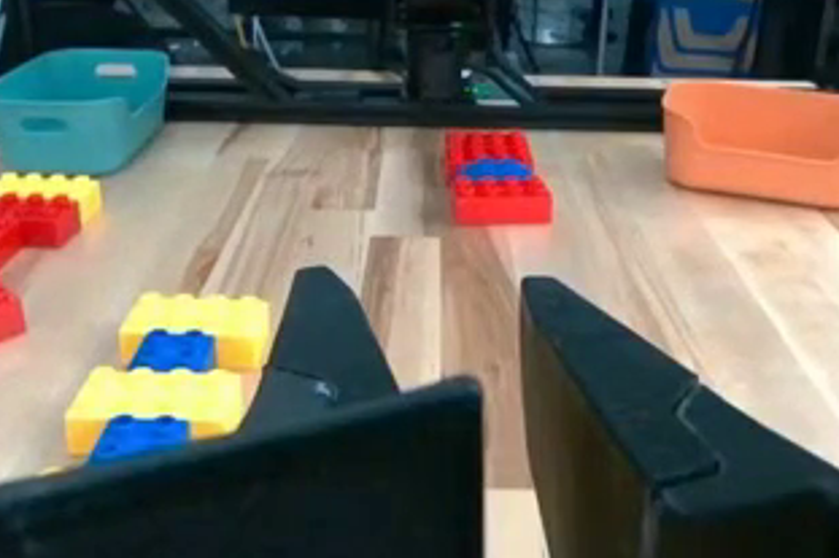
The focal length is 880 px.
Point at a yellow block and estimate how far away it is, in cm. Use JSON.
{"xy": [233, 319], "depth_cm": 41.9}
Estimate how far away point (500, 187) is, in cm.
58.0
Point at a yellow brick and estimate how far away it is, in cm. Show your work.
Pixel: (192, 397)
Endpoints: (65, 416), (240, 388)
Size in the image = √((240 - 65)² + (416 - 388)²) = 177 px
True size ≈ 6.9 cm
Distance = focal length · true size / size in the image = 880 · 6.9 / 177 = 34.3 cm
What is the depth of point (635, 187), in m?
0.649
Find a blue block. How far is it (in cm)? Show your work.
Pixel: (130, 432)
Endpoints: (94, 444), (183, 423)
Size in the image = √((183 - 94)² + (444 - 423)²) = 91 px
True size ≈ 3.3 cm
Distance = focal length · true size / size in the image = 880 · 3.3 / 91 = 31.9 cm
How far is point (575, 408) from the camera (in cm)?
8.0
